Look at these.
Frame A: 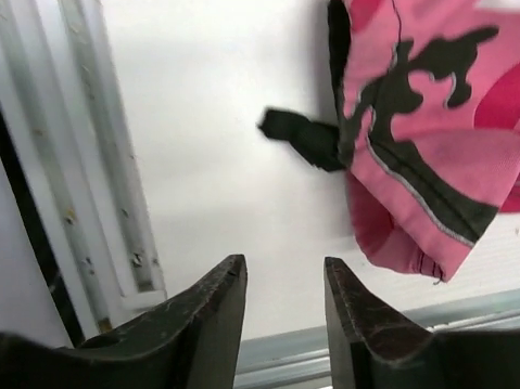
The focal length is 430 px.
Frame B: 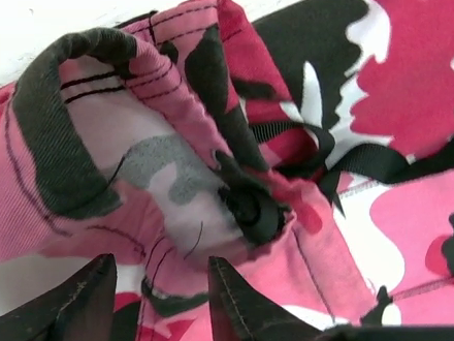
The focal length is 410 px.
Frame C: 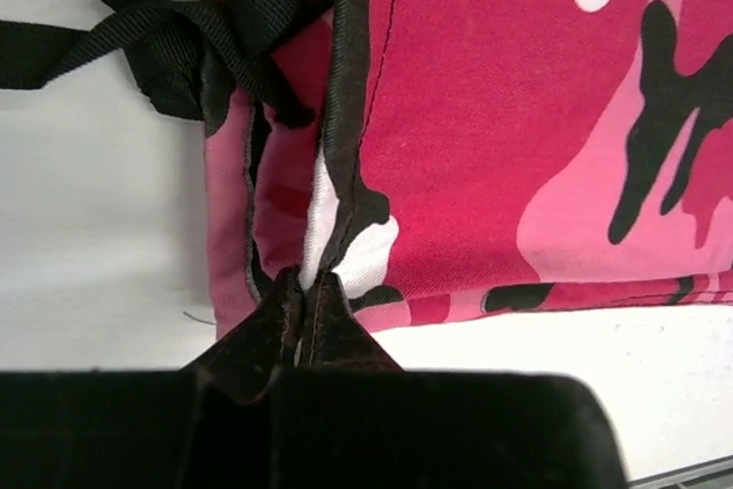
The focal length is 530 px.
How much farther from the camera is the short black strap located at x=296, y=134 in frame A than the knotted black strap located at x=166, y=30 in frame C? 7.0 cm
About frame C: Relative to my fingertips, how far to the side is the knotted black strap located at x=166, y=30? left: 3.7 cm
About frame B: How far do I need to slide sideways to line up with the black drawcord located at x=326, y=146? right: 6.8 cm
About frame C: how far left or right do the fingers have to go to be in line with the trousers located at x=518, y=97 right: 6.9 cm
